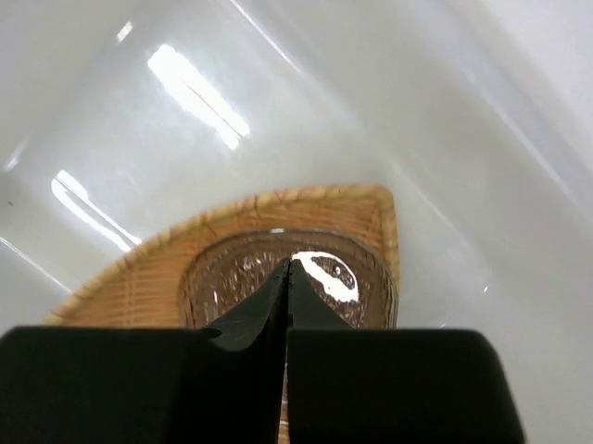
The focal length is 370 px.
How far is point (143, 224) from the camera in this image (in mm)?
265

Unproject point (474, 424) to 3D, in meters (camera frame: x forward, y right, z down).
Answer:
(0.029, 0.014, 0.017)

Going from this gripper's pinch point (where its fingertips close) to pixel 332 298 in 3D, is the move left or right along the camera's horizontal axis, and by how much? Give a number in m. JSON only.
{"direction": "right", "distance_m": 0.024}

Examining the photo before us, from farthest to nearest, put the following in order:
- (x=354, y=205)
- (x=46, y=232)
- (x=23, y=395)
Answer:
1. (x=46, y=232)
2. (x=354, y=205)
3. (x=23, y=395)

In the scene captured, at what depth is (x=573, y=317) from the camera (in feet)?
1.03

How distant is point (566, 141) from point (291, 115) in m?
0.21

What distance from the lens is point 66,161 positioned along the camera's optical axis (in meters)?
0.25

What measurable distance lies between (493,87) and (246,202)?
195 mm

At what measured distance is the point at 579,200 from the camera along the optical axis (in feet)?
0.95

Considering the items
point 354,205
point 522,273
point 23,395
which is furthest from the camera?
point 522,273

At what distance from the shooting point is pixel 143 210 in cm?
26.3

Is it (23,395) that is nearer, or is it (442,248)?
(23,395)

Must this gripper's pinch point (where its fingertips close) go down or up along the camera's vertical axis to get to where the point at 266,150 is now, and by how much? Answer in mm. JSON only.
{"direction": "up", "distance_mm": 68}

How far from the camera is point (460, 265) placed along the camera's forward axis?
0.29 meters

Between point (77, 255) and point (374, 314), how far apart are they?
22.1 cm

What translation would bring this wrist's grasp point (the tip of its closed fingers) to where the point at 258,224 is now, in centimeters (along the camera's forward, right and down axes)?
(9.1, -2.4, -1.6)

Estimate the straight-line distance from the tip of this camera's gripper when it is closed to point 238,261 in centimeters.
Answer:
10.2

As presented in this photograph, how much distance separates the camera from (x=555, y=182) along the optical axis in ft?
0.93

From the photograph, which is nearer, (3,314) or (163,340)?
(163,340)

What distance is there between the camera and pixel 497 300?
304 millimetres

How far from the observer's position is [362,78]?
252 mm

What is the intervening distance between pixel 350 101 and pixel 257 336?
0.21 meters

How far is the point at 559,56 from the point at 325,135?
0.589 feet

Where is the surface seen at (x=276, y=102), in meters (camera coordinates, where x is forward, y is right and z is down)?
(0.252, -0.020, -0.081)

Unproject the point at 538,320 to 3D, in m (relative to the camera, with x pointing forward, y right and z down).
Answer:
(0.312, 0.203, 0.088)

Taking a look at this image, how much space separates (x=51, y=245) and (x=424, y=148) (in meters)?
0.28

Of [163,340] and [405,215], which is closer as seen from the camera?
[163,340]
